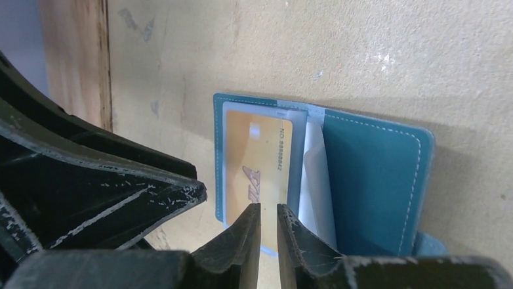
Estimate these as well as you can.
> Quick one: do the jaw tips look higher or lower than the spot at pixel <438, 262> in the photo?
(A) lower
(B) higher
(B) higher
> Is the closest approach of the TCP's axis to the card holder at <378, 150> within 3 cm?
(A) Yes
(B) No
(B) No
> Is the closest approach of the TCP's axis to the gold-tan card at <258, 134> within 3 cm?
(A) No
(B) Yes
(B) Yes
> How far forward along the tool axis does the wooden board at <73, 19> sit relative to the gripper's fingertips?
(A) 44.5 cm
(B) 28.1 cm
(B) 28.1 cm
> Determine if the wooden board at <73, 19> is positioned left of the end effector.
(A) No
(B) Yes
(B) Yes
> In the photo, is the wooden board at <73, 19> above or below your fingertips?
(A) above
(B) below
(A) above
